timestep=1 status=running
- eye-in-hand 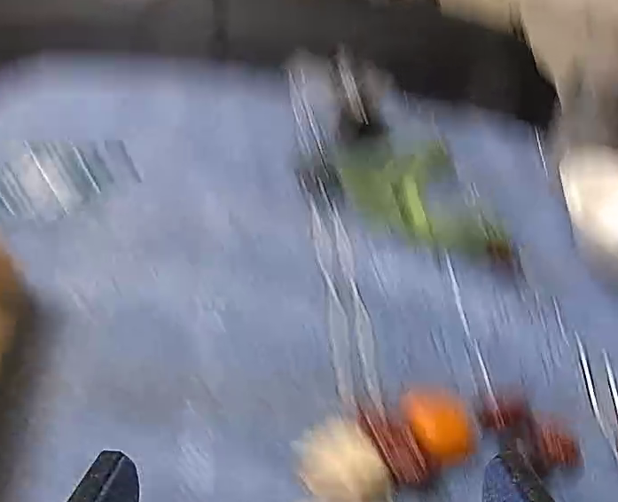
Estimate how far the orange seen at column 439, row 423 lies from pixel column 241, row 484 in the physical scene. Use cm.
approx. 9.3 cm
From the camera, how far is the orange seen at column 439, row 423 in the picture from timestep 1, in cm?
approx. 23.4 cm
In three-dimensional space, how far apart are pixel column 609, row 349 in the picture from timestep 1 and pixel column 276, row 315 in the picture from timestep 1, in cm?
approx. 22.6 cm
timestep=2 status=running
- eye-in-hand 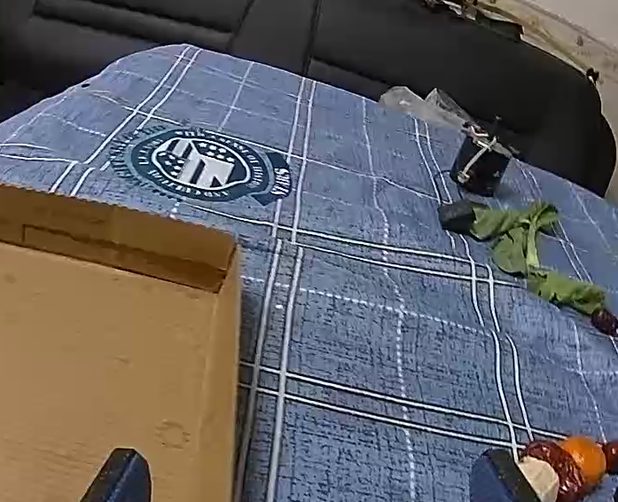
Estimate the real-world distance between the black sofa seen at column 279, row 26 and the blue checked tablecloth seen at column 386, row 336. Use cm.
approx. 114.5 cm
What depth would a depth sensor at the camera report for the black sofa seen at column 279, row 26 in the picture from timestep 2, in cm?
approx. 128.8 cm
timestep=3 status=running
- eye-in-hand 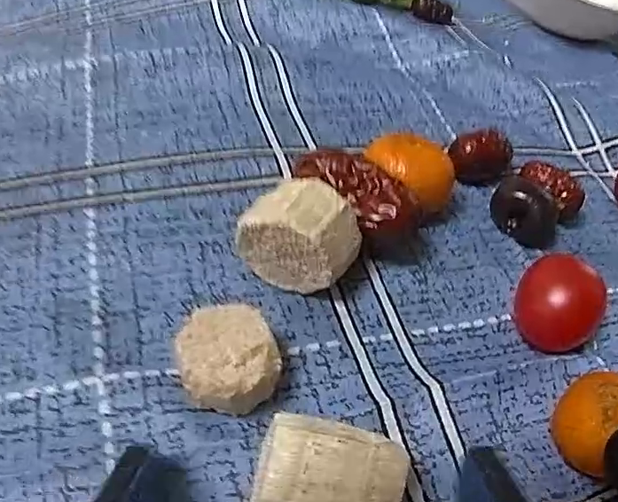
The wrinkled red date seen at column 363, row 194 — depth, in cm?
approx. 16.5 cm
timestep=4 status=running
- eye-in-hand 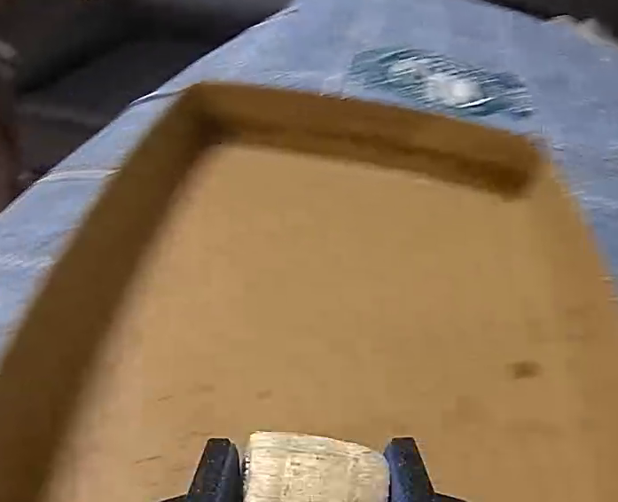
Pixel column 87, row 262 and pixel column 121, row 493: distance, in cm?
approx. 8.4 cm
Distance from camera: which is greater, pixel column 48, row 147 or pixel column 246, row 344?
pixel column 48, row 147
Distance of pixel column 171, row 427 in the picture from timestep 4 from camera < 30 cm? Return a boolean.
true
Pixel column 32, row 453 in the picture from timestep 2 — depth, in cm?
approx. 19.2 cm
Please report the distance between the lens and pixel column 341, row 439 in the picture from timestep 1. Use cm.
approx. 21.3 cm
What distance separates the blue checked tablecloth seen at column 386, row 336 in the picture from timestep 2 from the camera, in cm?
approx. 33.2 cm
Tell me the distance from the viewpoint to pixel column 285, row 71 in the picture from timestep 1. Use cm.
approx. 131.1 cm
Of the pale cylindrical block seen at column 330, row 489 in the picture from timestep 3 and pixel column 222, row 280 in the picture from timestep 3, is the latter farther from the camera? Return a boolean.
true
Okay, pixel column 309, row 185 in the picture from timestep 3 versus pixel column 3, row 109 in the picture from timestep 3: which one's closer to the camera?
pixel column 309, row 185 in the picture from timestep 3
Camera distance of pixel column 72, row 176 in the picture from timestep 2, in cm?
approx. 37.2 cm
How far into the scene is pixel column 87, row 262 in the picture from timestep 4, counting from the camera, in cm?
approx. 18.8 cm
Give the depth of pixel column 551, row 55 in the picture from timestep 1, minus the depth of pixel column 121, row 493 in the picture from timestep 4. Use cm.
133.5 cm
